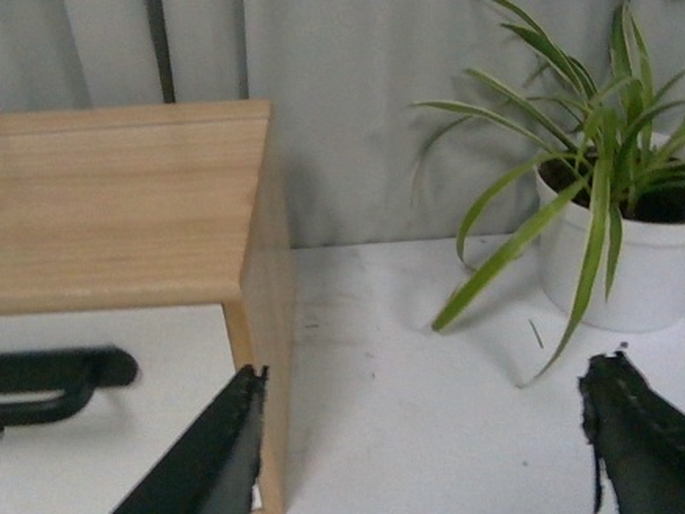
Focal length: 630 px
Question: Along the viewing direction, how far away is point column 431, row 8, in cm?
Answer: It's roughly 53.5 centimeters from the lens.

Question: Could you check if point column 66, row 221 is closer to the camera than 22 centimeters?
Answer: no

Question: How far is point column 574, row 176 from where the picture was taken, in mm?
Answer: Approximately 560 millimeters.

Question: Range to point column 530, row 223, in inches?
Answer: 19.7 inches.

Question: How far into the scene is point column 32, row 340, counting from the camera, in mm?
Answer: Depth: 324 millimeters.

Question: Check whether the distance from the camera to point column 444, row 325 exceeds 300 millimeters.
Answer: yes

